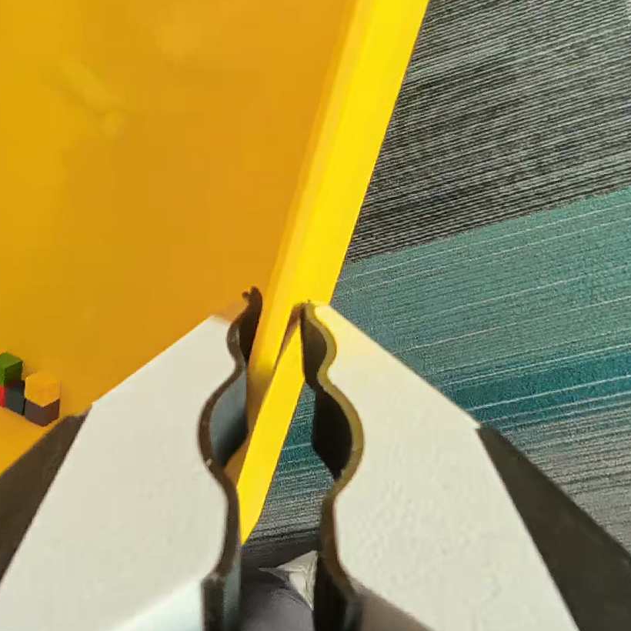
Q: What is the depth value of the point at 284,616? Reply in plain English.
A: Somewhere near 68.9 cm.
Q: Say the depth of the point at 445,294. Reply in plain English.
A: It's 109.6 cm away.
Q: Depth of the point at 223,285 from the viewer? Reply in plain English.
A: Looks like 21.0 cm.
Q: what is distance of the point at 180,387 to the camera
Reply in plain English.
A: I'd say 9.9 cm.
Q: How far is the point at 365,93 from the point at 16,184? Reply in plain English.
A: My estimate is 16.2 cm.
